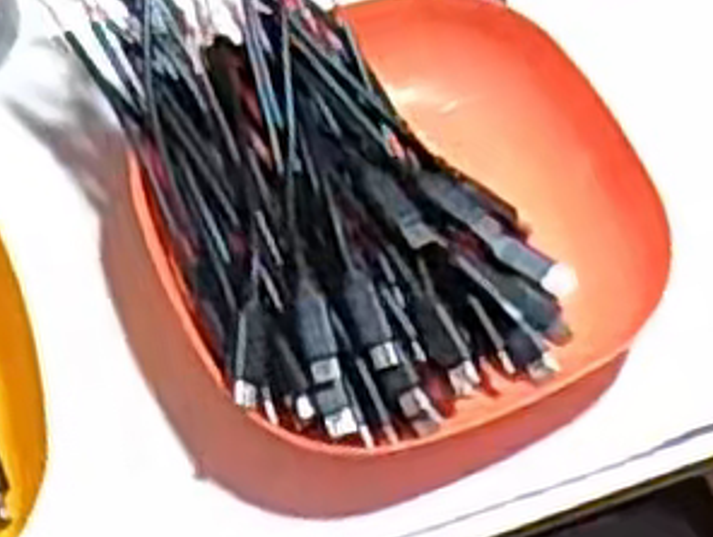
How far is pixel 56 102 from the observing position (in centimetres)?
49.3

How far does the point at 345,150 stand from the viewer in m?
0.448

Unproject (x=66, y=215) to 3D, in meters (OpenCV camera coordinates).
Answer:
(-0.087, -0.016, 0.474)

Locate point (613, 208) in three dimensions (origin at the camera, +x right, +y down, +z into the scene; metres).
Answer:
(0.075, -0.018, 0.455)

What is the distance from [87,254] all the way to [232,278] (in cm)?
5.9

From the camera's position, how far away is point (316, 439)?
1.376 feet

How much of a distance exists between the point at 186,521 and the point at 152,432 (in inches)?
1.08

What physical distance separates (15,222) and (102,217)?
25mm

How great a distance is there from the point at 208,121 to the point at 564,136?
0.106 m

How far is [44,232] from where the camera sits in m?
0.471

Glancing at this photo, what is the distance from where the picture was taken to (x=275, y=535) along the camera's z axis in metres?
0.431

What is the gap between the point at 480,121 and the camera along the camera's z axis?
478mm

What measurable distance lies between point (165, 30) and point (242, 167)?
48mm

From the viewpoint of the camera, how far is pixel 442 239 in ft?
1.442

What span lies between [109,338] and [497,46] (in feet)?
0.478

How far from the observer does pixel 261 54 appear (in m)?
0.456

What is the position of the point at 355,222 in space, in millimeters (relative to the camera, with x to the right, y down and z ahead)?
(0, -13, 438)

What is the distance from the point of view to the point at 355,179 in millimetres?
444
